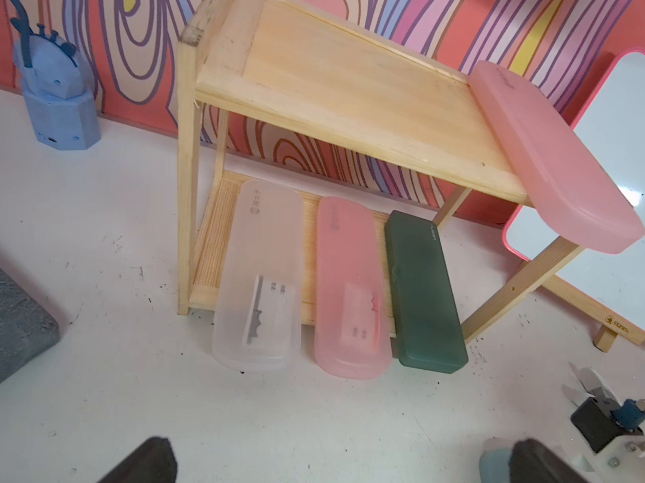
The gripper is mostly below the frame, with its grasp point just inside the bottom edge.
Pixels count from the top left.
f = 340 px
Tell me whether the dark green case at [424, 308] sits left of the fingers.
No
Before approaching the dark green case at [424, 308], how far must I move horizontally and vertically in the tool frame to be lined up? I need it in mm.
85 to the right, 121 down
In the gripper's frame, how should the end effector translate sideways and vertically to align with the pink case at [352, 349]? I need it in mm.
6 to the right, 124 down
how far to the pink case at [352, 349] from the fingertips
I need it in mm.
229
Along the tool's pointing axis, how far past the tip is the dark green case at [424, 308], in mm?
251
